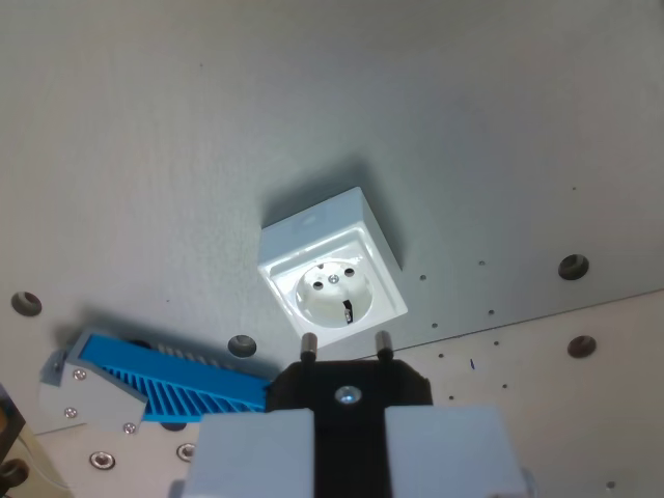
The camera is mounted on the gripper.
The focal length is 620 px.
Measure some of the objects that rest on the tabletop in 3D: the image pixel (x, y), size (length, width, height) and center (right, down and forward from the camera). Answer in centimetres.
- white power socket: [329, 266], [6.2, 6.2, 5.0], [0.2, 0.8, 34.5] cm

